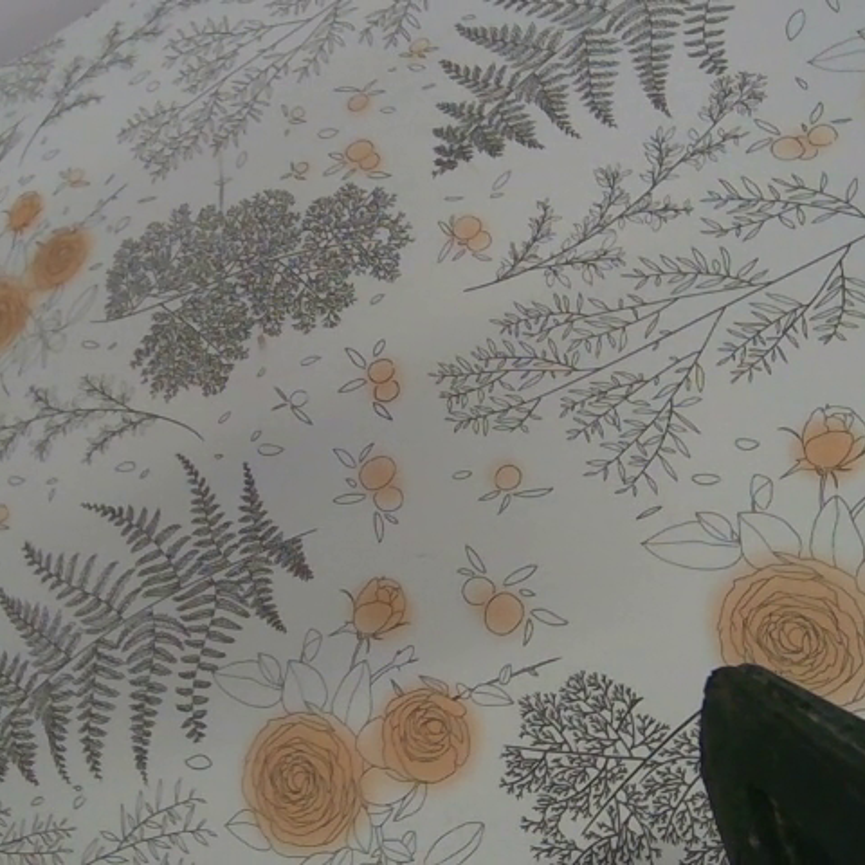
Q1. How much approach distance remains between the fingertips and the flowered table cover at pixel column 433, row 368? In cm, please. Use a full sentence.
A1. Depth-wise, along the approach, the flowered table cover lies in front of the fingers by 17.9 cm.

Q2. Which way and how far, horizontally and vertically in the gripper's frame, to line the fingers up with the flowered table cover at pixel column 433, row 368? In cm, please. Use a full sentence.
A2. In the tool frame, pointing the fingers straight at the flowered table cover at pixel column 433, row 368 calls for a shift of 3.5 cm right and 2.2 cm down.

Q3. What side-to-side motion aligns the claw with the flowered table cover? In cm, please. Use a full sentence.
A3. The sideways correction needed to align the end effector with the flowered table cover is 3.5 cm right.

